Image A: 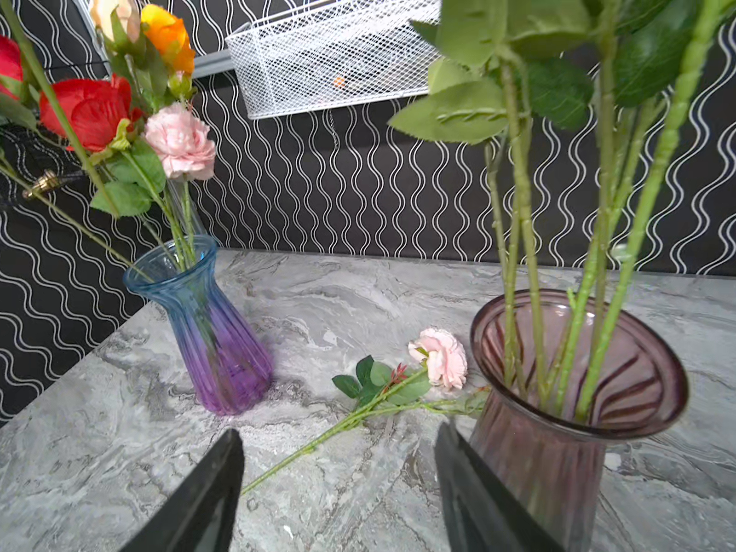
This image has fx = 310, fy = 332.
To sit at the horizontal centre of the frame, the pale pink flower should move right.
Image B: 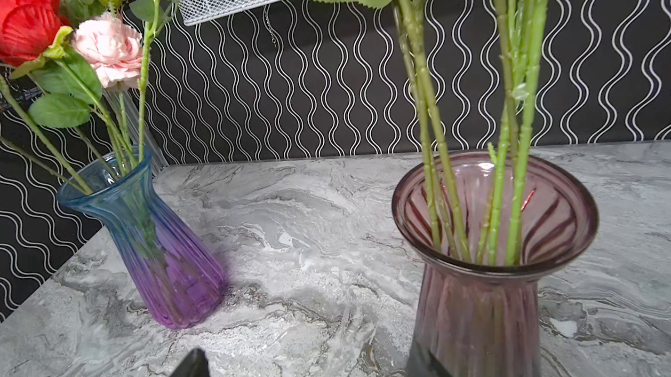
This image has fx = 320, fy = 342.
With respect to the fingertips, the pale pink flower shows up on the left side of the frame.
